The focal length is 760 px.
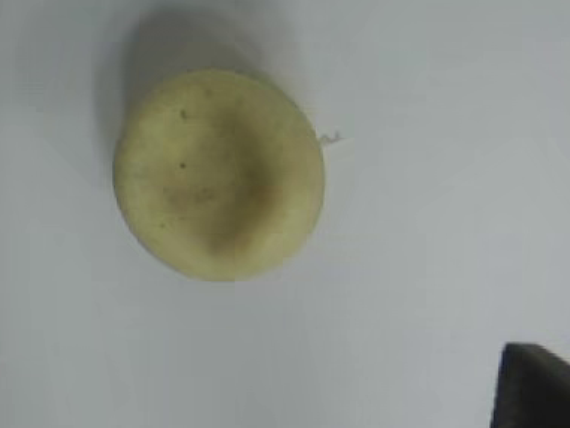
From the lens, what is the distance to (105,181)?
0.757 feet

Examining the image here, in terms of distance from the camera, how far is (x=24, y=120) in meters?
0.225

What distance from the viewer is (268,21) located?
0.218 m

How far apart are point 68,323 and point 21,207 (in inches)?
1.64

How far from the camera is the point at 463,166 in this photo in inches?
9.14

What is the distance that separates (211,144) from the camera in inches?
7.66

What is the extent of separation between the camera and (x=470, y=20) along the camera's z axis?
0.723ft

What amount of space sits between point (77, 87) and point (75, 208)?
0.125 feet

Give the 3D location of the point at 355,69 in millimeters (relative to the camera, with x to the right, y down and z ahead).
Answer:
(20, -43, 223)

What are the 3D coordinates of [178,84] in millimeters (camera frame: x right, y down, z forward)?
(-28, -34, 197)

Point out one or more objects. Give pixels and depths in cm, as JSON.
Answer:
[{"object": "pastry", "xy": [217, 174], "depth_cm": 19.5}]

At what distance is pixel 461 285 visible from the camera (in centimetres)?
24.2

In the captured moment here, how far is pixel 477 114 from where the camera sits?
0.228 metres

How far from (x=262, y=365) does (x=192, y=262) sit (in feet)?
0.216

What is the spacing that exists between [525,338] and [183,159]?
128 mm
